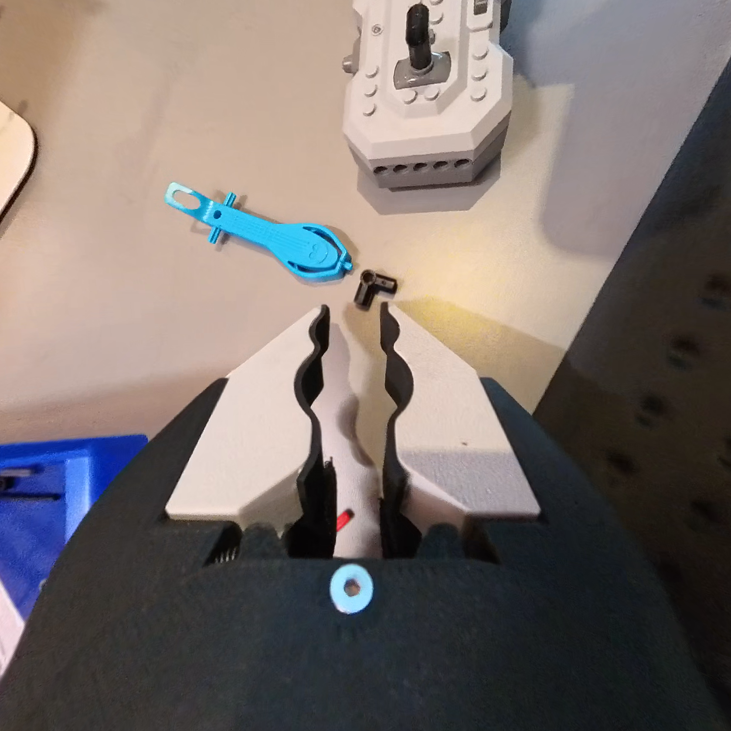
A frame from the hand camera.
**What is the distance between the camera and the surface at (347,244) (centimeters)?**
16.5cm

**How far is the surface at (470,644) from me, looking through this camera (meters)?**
0.047m

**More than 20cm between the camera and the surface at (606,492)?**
no

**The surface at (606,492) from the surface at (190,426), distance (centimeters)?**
12.7cm

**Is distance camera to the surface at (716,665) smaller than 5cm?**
no

